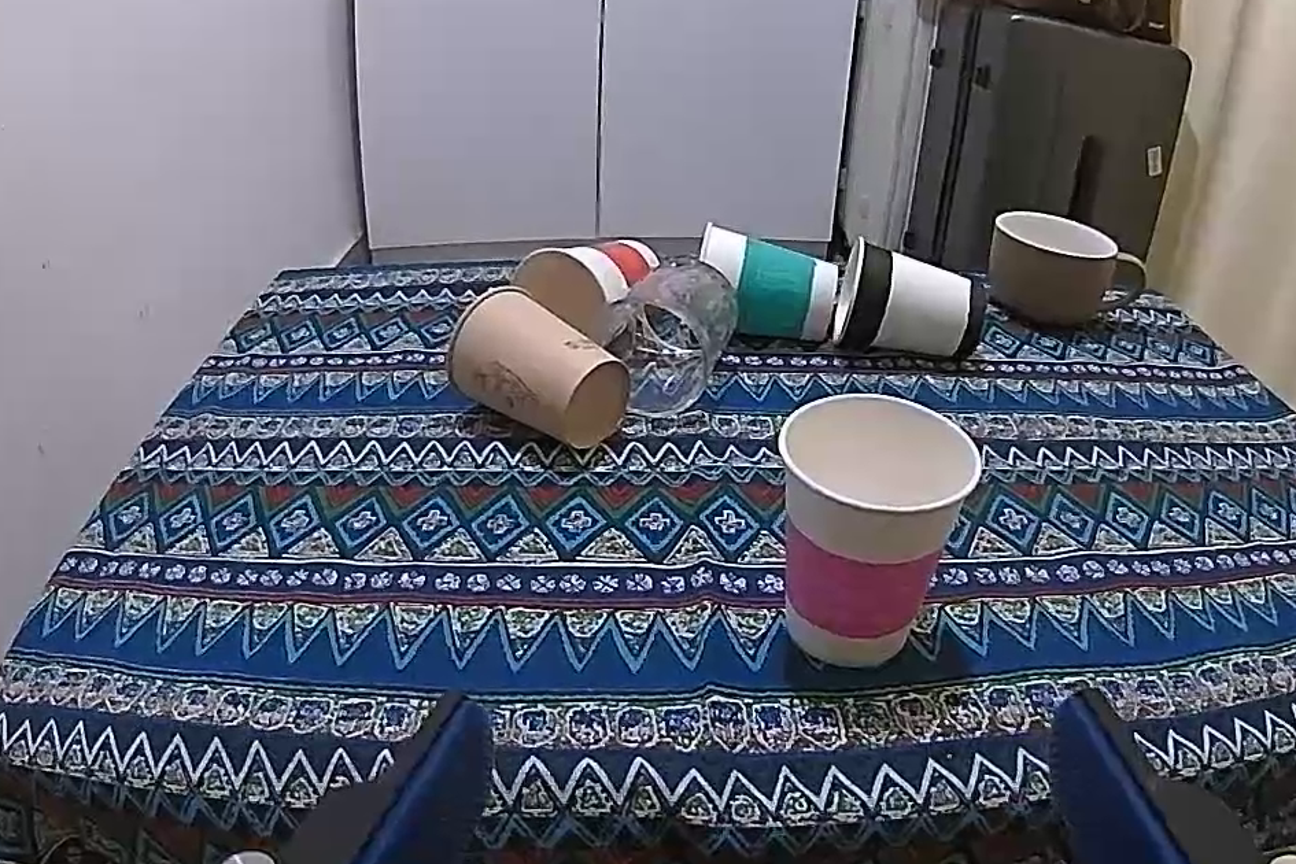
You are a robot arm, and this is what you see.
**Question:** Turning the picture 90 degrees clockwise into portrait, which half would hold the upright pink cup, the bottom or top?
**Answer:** bottom

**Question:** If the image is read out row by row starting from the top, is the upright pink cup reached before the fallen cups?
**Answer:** no

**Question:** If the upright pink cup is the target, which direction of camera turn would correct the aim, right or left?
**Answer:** right

